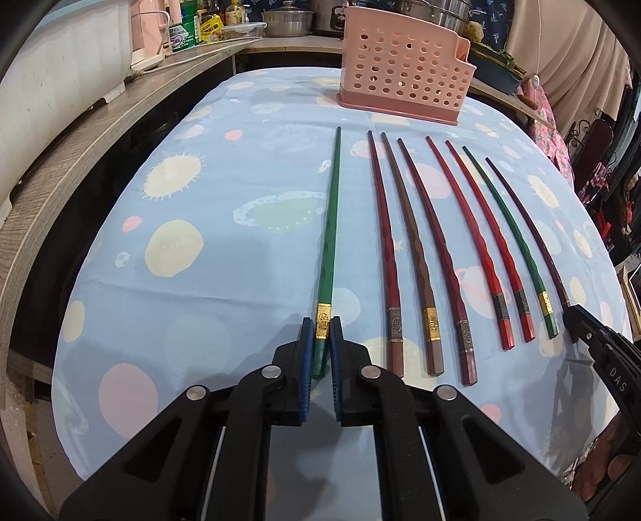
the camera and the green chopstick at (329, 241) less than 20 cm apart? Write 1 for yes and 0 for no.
1

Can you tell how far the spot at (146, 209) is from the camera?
16.8 cm

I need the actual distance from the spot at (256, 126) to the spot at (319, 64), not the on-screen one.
47.7 cm

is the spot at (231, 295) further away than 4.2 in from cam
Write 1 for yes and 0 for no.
1

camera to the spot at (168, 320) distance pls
12.2 cm

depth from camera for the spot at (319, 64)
51.7 cm

